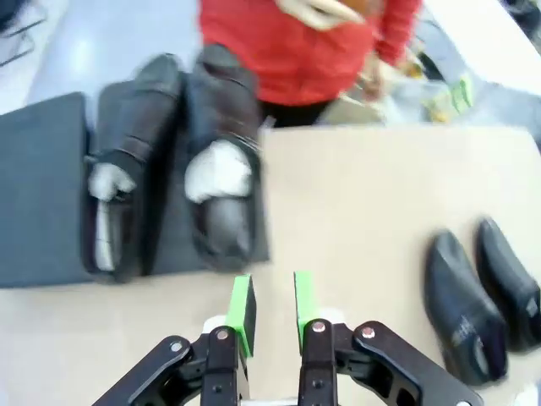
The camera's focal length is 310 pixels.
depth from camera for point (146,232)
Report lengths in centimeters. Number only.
29.1
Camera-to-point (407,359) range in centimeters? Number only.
7.9
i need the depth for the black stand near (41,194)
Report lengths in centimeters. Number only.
31.7
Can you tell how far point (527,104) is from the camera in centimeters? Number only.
198.6
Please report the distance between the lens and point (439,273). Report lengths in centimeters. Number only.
40.4
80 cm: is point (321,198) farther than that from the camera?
No
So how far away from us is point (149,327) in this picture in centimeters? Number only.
36.8
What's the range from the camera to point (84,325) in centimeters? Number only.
35.4
